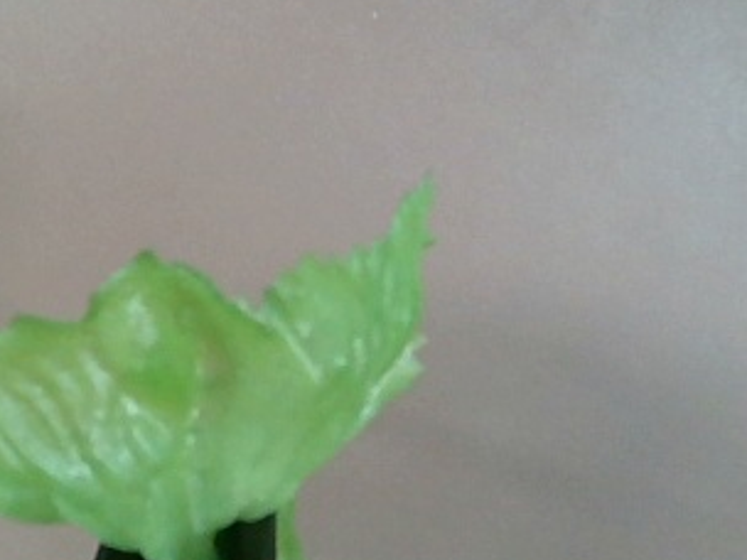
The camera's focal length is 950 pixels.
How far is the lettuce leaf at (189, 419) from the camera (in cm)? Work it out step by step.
True size ≈ 4.4 cm
Opposite edges: (127, 264), (231, 522)
Size in the image = sqrt((231 - 127)^2 + (522 - 264)^2) = 278 px
Depth = focal length * true size / size in the image = 950 * 4.4 / 278 = 15.0 cm
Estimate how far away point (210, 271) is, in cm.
40.2
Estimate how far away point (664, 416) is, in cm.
42.2
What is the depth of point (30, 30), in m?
0.381
